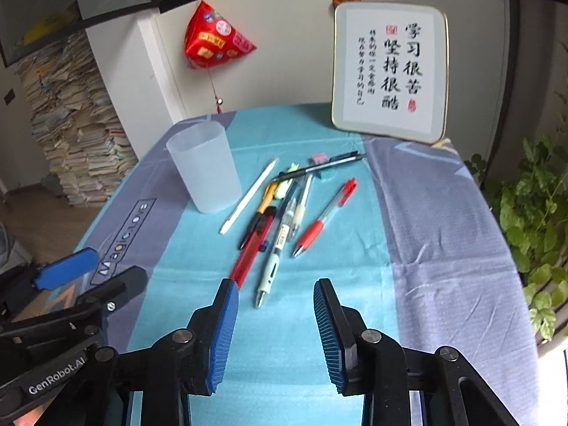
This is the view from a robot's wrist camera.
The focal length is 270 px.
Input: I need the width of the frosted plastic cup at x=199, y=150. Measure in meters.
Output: 0.064 m
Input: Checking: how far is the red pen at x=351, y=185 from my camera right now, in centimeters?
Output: 31.7 cm
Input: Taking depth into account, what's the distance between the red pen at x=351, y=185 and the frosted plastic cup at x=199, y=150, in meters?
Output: 0.183 m
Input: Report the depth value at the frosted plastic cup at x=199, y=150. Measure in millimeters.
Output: 274 mm
